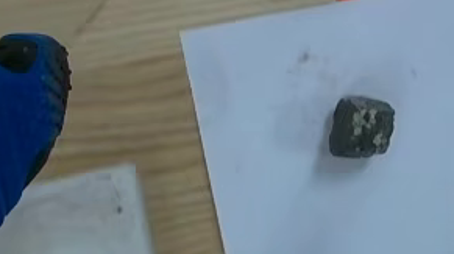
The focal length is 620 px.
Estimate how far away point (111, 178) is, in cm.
19.0
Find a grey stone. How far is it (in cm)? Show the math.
Location: (362, 130)
Edges: (332, 125), (392, 130)
Size in the image = sqrt((392 - 332)**2 + (130 - 125)**2) = 60 px
Actual size ~ 2.0 cm
Distance = focal length * actual size / size in the image = 620 * 2.0 / 60 = 20.7 cm
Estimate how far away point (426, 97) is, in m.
0.222
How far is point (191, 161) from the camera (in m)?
0.207
